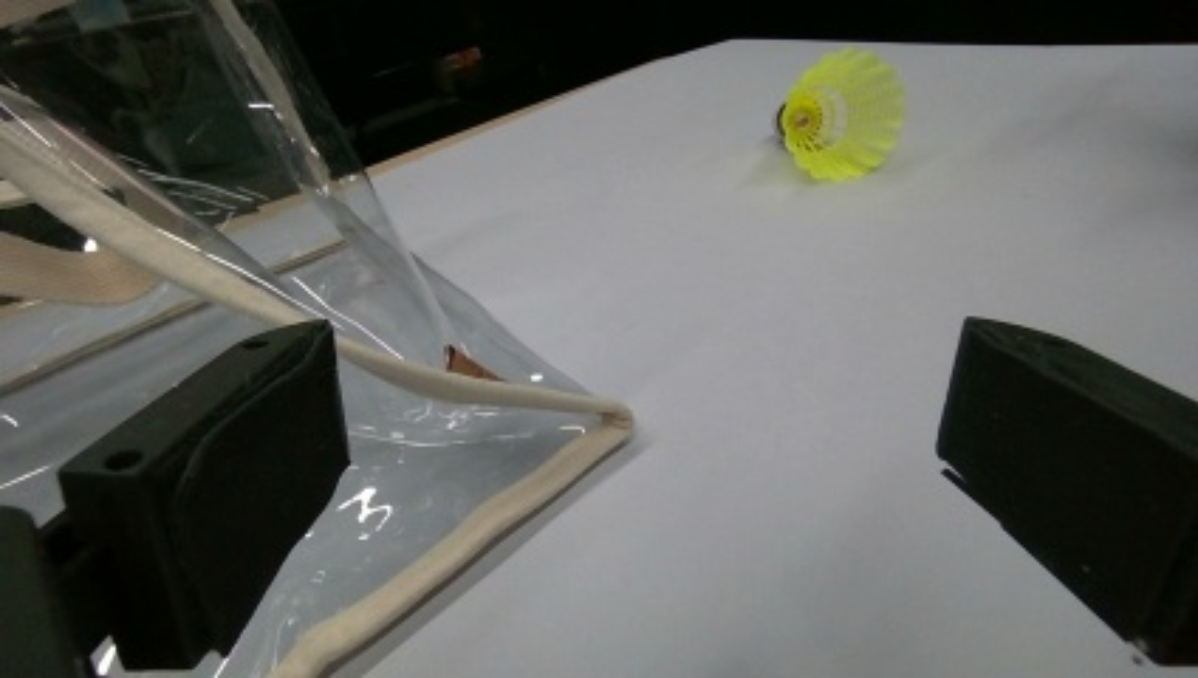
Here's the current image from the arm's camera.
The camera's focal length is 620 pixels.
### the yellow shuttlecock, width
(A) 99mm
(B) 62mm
(B)

